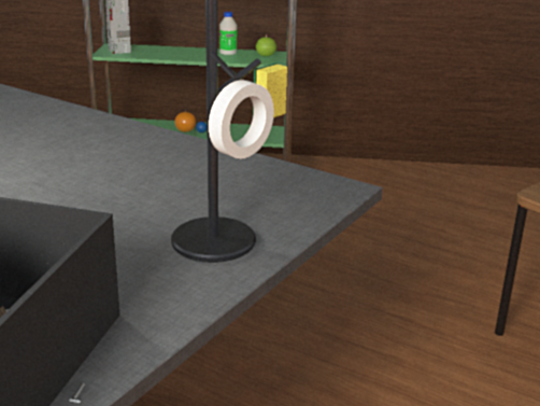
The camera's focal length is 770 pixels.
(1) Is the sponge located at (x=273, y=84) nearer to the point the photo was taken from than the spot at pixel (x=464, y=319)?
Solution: yes
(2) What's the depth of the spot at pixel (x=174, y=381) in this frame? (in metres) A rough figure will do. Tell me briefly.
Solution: It's roughly 2.1 m from the lens.
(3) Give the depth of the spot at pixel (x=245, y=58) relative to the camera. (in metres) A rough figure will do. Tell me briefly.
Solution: Looks like 2.8 m.
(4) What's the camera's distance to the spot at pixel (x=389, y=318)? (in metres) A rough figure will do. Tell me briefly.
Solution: The spot at pixel (x=389, y=318) sits about 2.4 m away.
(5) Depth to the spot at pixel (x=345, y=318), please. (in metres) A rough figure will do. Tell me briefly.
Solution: That's 2.4 m.
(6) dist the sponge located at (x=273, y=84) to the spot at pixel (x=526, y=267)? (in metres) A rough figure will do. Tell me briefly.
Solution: I get 1.7 m.
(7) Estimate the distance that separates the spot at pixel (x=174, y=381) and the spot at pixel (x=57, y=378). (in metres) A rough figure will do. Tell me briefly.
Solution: Around 1.1 m, point to point.
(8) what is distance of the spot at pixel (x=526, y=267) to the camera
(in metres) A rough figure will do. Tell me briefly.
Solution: It's about 2.7 m away.
